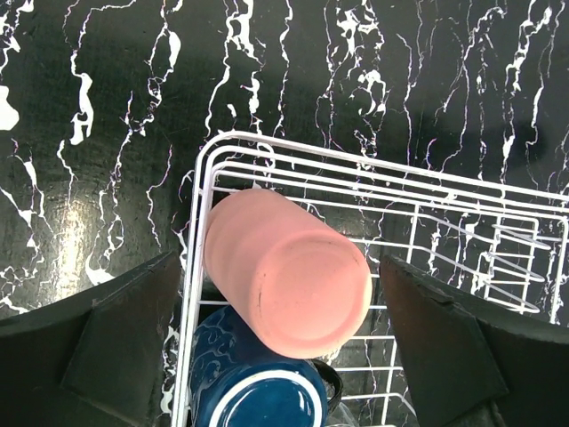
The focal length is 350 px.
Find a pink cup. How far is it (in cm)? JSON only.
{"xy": [289, 273], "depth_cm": 14.9}
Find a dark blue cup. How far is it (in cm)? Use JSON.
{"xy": [244, 384], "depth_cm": 19.5}
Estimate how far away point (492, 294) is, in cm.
40.1
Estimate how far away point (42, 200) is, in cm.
24.7
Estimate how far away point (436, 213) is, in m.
0.366
